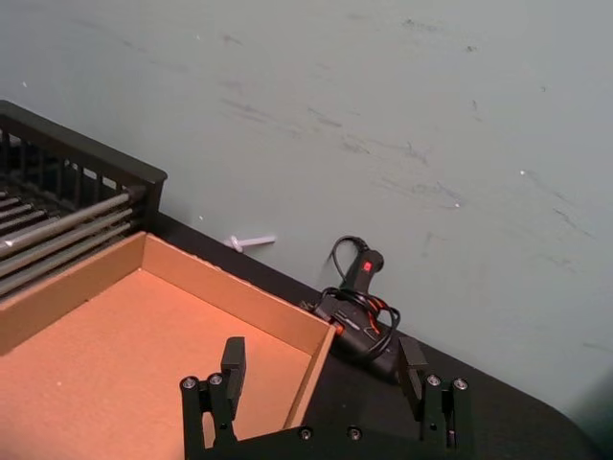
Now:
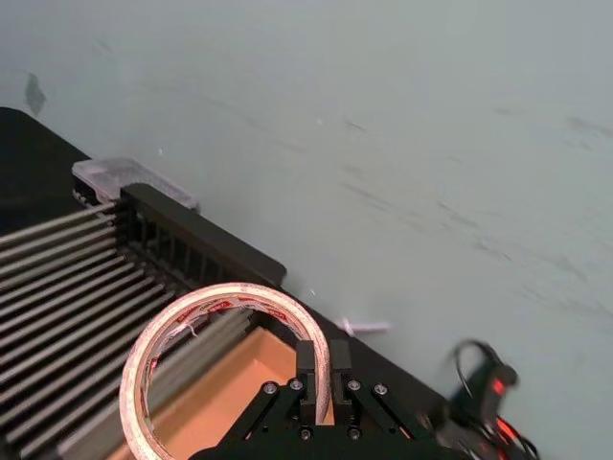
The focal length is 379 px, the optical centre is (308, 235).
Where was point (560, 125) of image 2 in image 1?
[398, 26]
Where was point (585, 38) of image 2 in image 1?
out of view
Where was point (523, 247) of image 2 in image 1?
[379, 141]
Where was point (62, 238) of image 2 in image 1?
out of view
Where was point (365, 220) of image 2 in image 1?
[245, 134]
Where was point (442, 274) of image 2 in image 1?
[316, 177]
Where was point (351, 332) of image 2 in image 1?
[240, 248]
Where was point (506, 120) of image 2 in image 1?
[357, 24]
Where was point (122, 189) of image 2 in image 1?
out of view
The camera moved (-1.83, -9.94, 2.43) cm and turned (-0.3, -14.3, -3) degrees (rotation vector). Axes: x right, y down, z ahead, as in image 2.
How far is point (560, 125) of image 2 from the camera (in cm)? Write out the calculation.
In image 1: (398, 26)
Lens distortion: small
Without the rotation = (398, 26) rotated by (0.3, 14.3, 3) degrees = (520, 10)
Parallax in y = 10 - 125 = -115 px
Pixels from centre = 10 - 235 = -225 px
Depth = (focal length × move down - pixels from centre × move ahead) / parallax = (379 × (-9.94) - (-225) × 2.43) / (-115) = (-3767.26 - (-546.75)) / (-115) = -3220.51 / (-115) = 28.0 cm
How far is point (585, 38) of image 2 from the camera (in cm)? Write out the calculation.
In image 1: out of view, so can't triangulate
Estimated depth ≈ 25.4 cm
